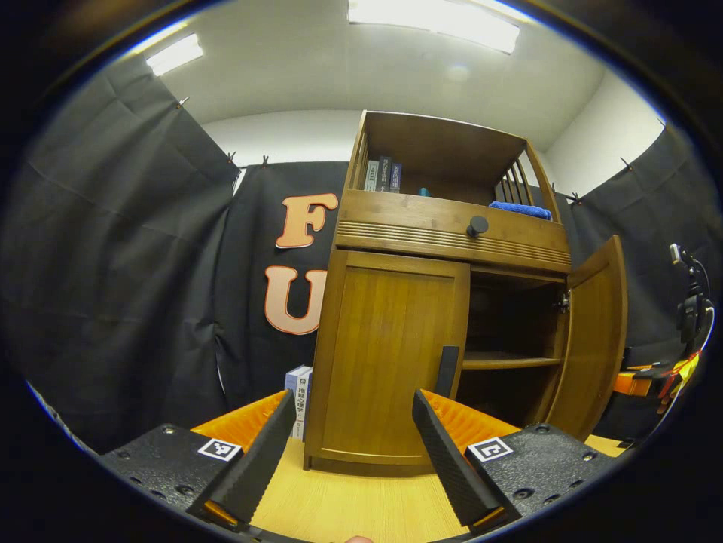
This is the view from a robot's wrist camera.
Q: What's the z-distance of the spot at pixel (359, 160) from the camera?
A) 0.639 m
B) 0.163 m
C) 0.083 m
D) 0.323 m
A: A) 0.639 m
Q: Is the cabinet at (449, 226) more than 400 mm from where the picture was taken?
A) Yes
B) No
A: A) Yes
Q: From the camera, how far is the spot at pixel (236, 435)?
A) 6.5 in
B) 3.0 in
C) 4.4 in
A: B) 3.0 in
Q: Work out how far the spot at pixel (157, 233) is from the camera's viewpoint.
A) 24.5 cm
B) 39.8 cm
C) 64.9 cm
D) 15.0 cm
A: C) 64.9 cm
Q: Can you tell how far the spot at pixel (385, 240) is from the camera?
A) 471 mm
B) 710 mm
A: A) 471 mm
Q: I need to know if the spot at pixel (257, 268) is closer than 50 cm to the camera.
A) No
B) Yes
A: A) No
